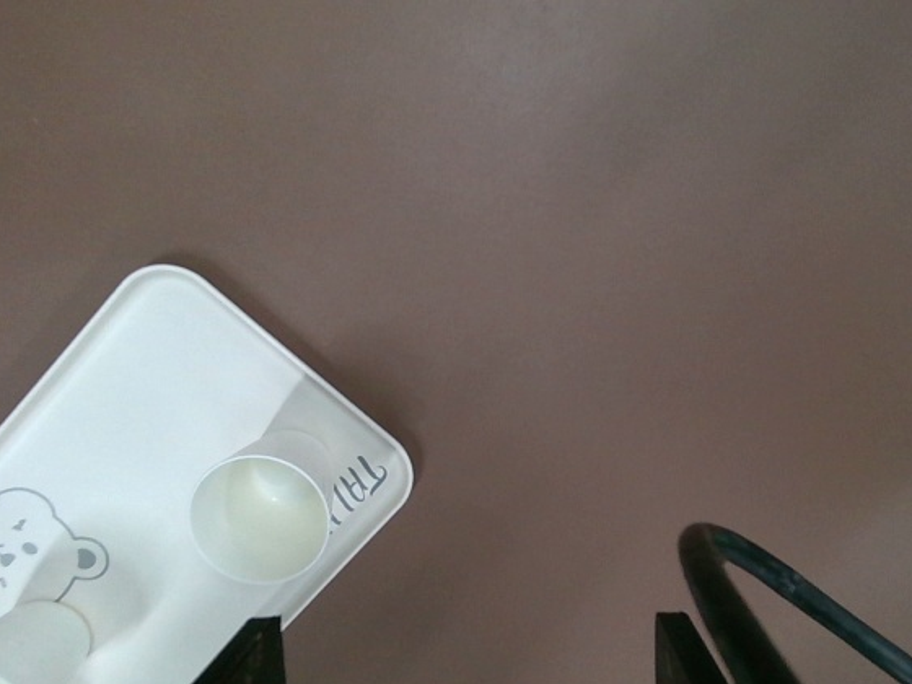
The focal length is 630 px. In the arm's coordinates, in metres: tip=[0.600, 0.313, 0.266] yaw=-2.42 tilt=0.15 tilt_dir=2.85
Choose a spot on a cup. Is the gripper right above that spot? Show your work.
Cup: at (38, 644)
Where the gripper would land: (458, 388)
Offset right in the picture ≈ -0.262 m
Offset up in the picture ≈ -0.140 m
Picture right, in the arm's axes = (cos(yaw), sin(yaw)) = (cos(-2.42), sin(-2.42)) = (-0.751, -0.661)
Picture up, in the arm's axes = (-sin(yaw), cos(yaw)) = (0.661, -0.751)
Move = offset right * picture right + offset up * picture up = -0.262 * (-0.751, -0.661) + (-0.140) * (0.661, -0.751) = (0.104, 0.278) m
Target = tip + move = (0.600, 0.313) + (0.104, 0.278) = (0.704, 0.591) m
Length of the move = sqrt(0.104^2 + 0.278^2) = 0.297 m
Lined up (within 0.02 m)? 0.297 >= 0.02, so no
